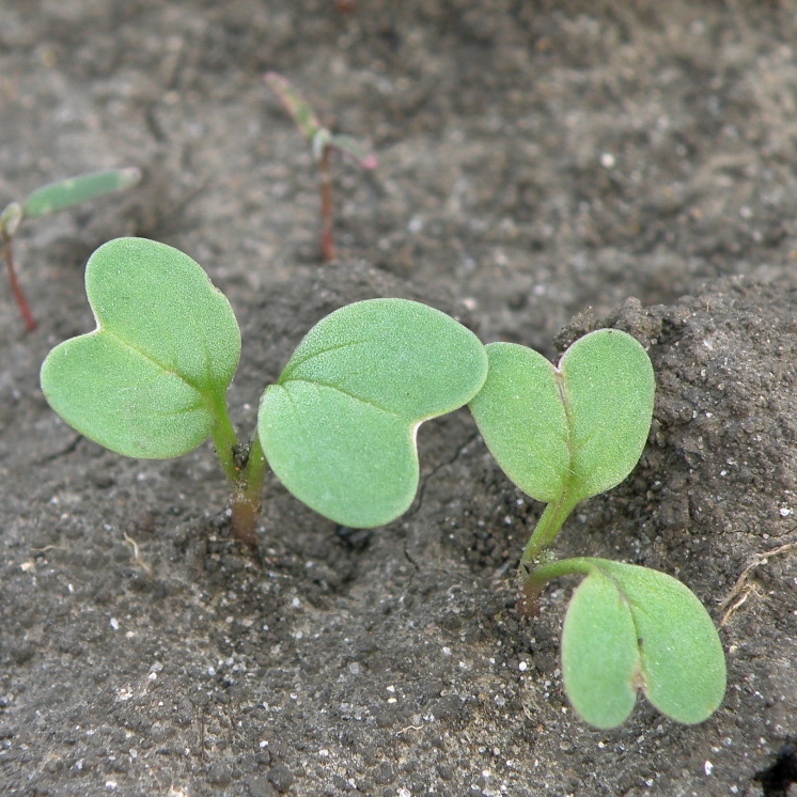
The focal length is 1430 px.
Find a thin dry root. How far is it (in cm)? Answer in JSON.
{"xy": [765, 555], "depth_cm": 11.1}
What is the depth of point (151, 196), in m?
0.15
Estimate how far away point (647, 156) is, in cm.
15.1
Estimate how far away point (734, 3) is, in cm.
15.9
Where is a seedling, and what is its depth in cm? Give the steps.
Pixel: (298, 416)
Edge pixels: (60, 346), (464, 404)
Span in the image = sqrt((464 - 60)**2 + (404 - 346)**2) = 408 px
Real span ~ 3.0 cm
Distance from the camera = focal length * real span / span in the image = 1430 * 3.0 / 408 = 10.5 cm
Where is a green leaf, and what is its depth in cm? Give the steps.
Pixel: (365, 406)
Edge pixels: (297, 496), (438, 312)
Span in the image = sqrt((438 - 297)**2 + (496 - 312)**2) = 232 px
Real span ~ 1.7 cm
Distance from the camera = focal length * real span / span in the image = 1430 * 1.7 / 232 = 10.5 cm
